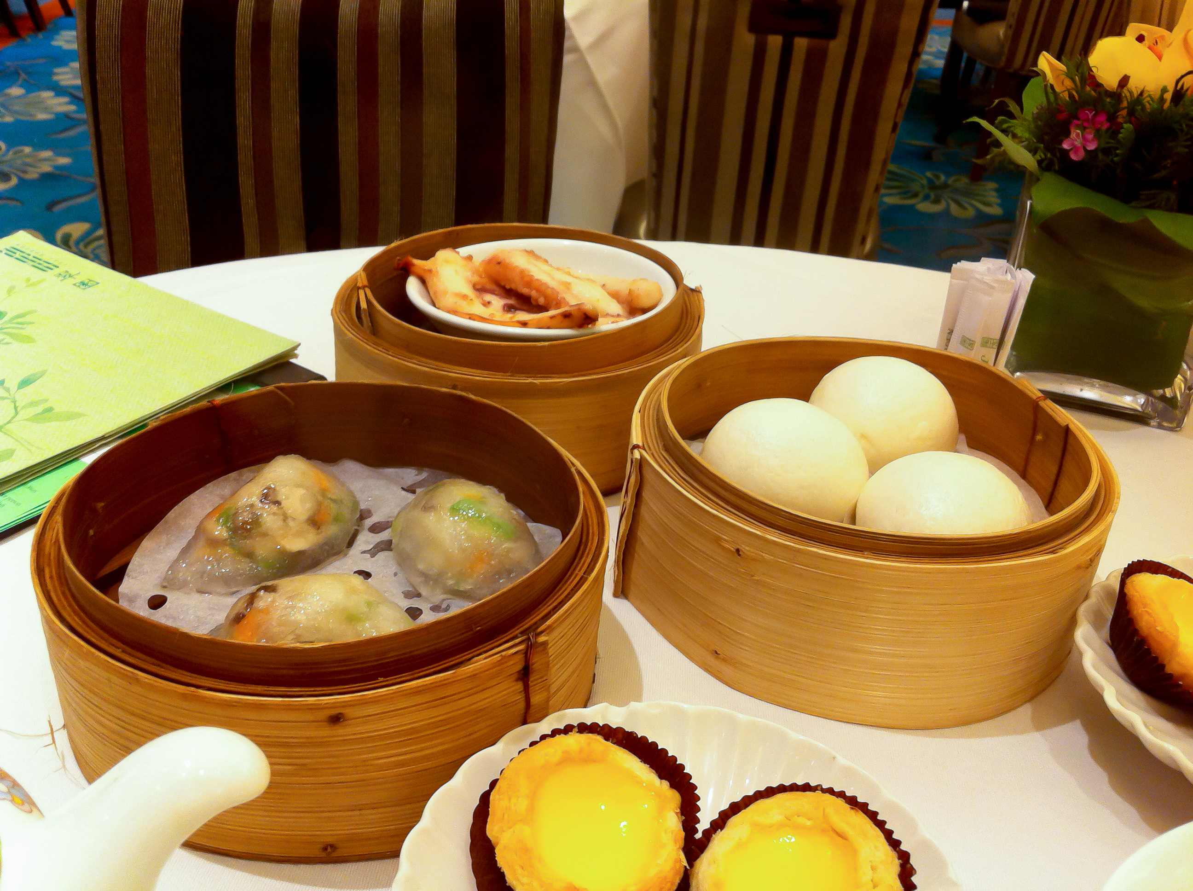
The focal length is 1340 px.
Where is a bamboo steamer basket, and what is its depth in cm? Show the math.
Location: (343, 728)
Edges: (66, 718), (591, 680)
Size in the image = √((591 - 66)² + (718 - 680)²) = 526 px
Real size ≈ 15.0 cm
Distance from the camera = focal length × real size / size in the image = 1340 × 15.0 / 526 = 38.2 cm
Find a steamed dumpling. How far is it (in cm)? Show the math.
Location: (314, 611)
Edges: (228, 616), (400, 609)
Size in the image = √((400 - 228)² + (616 - 609)²) = 172 px
Real size ≈ 5.2 cm
Distance from the camera = focal length × real size / size in the image = 1340 × 5.2 / 172 = 40.5 cm
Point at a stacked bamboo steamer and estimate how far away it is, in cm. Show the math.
Location: (323, 693)
Edges: (47, 641), (600, 593)
Size in the image = √((600 - 47)² + (641 - 593)²) = 555 px
Real size ≈ 16.1 cm
Distance from the camera = focal length × real size / size in the image = 1340 × 16.1 / 555 = 38.9 cm
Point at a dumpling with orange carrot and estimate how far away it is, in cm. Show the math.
Location: (269, 531)
Edges: (161, 583), (347, 488)
Size in the image = √((347 - 161)² + (583 - 488)²) = 209 px
Real size ≈ 7.0 cm
Distance from the camera = focal length × real size / size in the image = 1340 × 7.0 / 209 = 44.9 cm
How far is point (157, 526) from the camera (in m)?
0.462
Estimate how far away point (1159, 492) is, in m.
0.564
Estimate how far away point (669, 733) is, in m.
0.411
